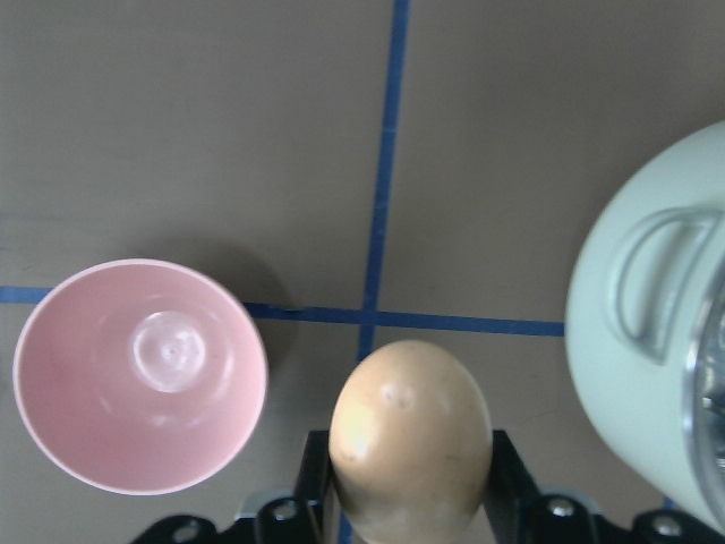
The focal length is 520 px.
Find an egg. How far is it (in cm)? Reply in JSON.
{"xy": [411, 436], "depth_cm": 12.2}
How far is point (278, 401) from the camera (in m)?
0.349
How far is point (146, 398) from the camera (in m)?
0.328
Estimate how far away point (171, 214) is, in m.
0.326
